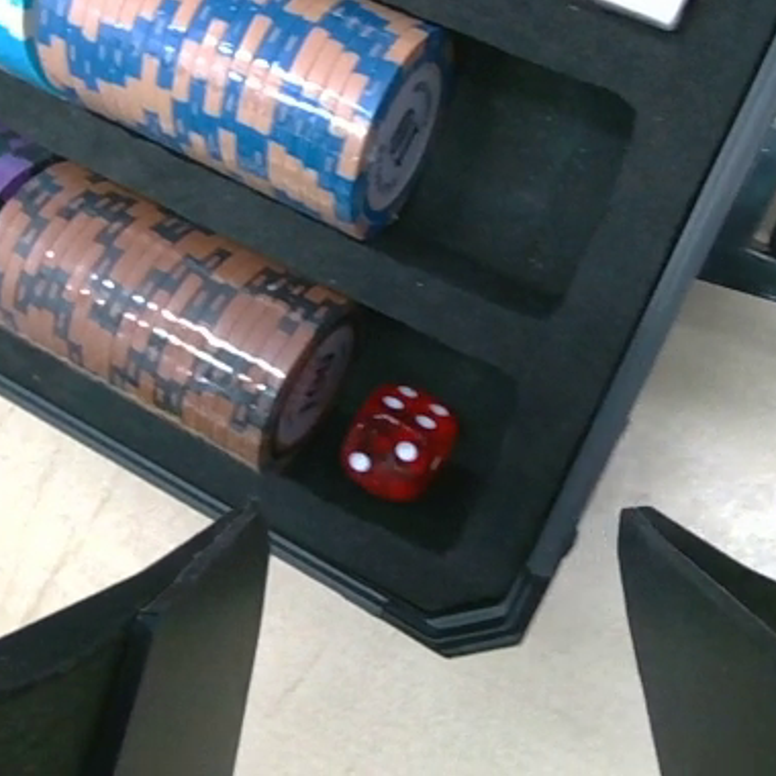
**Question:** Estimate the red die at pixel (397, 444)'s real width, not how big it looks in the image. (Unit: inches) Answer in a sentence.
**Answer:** The width of the red die at pixel (397, 444) is 0.7 inches.

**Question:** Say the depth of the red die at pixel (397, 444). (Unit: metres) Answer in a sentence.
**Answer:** From the lens, the red die at pixel (397, 444) is about 0.175 metres away.

